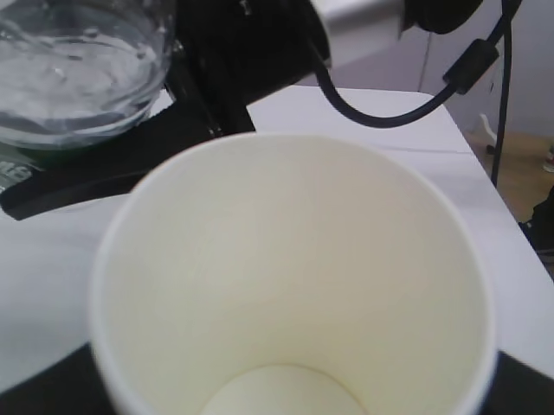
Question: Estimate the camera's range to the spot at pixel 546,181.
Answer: 1584 millimetres.

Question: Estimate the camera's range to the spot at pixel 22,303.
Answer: 223 millimetres.

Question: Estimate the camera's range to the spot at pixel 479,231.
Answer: 281 millimetres.

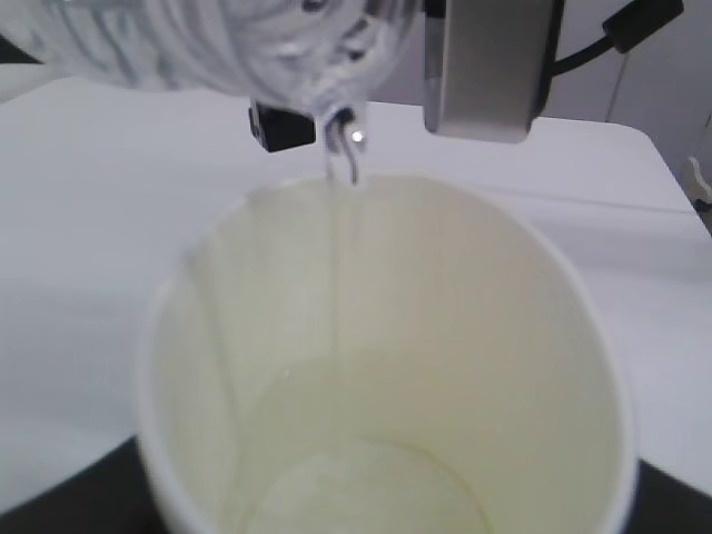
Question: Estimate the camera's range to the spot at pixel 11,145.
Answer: 455 millimetres.

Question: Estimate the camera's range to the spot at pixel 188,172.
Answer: 426 millimetres.

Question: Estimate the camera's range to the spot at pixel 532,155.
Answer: 483 millimetres.

